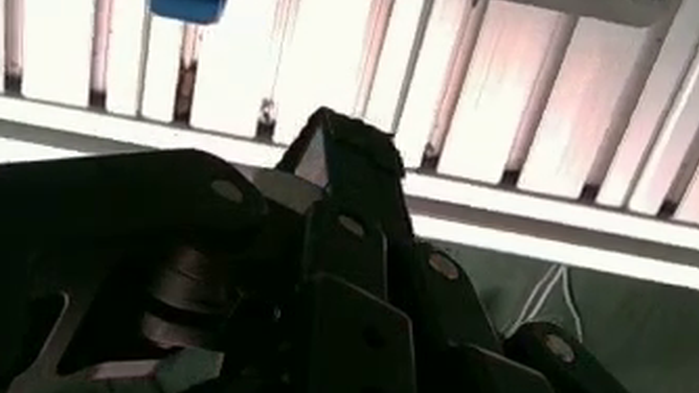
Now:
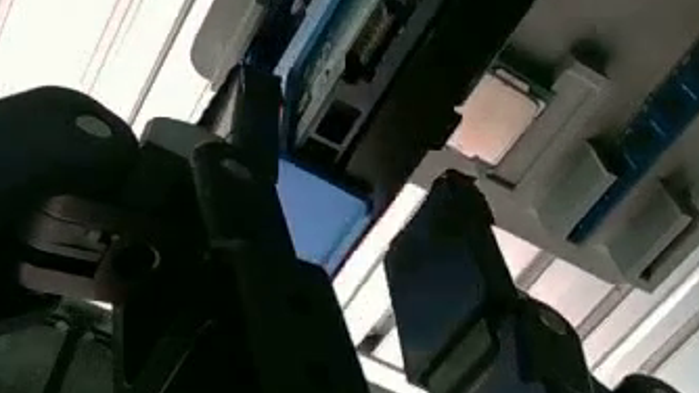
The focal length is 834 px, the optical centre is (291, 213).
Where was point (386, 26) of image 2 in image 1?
out of view
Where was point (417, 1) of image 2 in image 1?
out of view
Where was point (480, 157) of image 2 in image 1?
out of view
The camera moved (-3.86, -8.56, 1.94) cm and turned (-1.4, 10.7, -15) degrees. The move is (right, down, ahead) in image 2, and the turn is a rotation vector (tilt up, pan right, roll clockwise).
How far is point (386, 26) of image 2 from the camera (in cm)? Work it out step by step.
In image 1: out of view, so can't triangulate
Depth ≈ 14.4 cm
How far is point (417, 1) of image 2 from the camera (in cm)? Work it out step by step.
In image 1: out of view, so can't triangulate
Depth ≈ 14.1 cm
